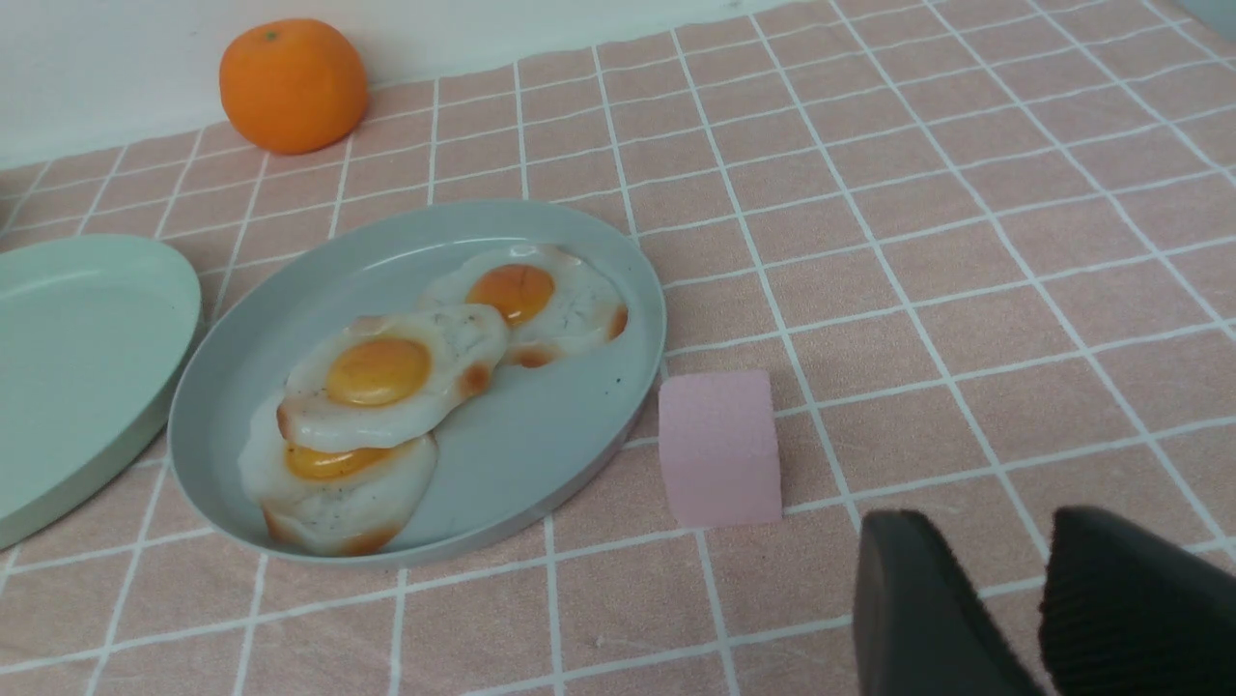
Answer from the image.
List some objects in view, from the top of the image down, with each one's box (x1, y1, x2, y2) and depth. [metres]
orange fruit: [219, 18, 368, 155]; 0.457 m
gray plate: [168, 201, 666, 566]; 0.307 m
light green plate: [0, 235, 201, 548]; 0.397 m
fried egg: [418, 245, 628, 367]; 0.347 m
fried egg: [277, 304, 509, 453]; 0.315 m
pink block: [659, 370, 782, 527]; 0.251 m
fried egg: [239, 392, 437, 556]; 0.292 m

